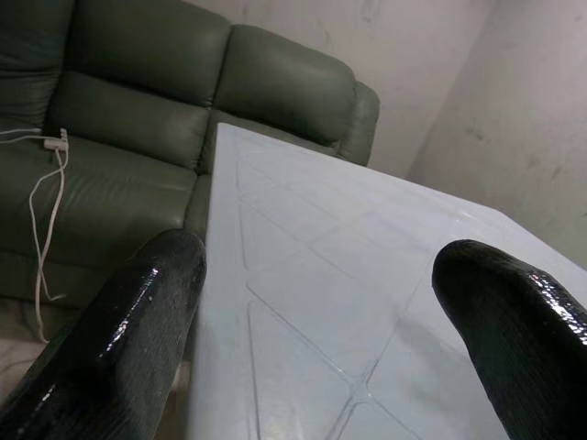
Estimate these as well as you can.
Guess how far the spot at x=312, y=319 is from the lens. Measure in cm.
27.2 cm.
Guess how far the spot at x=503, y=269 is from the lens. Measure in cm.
7.7 cm.
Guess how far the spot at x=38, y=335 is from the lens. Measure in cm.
95.5 cm.
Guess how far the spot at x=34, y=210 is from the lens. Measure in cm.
82.5 cm.
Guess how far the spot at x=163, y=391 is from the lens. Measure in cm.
7.5 cm.
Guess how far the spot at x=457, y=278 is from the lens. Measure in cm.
9.2 cm.
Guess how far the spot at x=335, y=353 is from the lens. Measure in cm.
24.6 cm.
